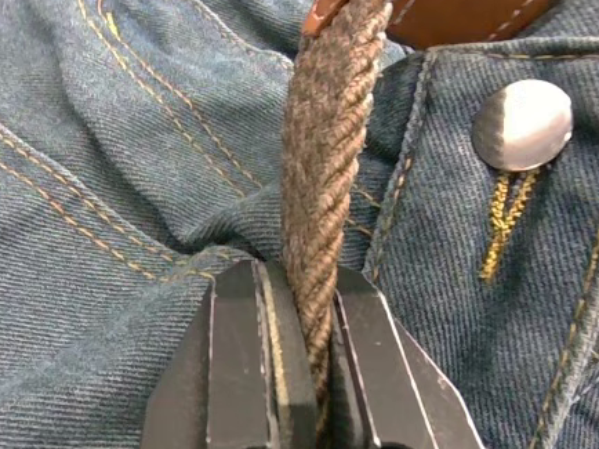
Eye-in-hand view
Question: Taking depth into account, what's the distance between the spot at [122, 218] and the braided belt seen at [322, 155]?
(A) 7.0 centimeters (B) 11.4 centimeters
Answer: A

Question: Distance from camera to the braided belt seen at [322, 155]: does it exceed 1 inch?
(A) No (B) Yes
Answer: B

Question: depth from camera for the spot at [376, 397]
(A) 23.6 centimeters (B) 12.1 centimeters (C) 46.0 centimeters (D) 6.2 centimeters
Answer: D

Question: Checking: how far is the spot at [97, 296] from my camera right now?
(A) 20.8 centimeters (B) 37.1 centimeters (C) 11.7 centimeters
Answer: C

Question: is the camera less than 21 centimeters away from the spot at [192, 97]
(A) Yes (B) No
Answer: A

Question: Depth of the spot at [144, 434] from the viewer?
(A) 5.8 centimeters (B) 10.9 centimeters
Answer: A

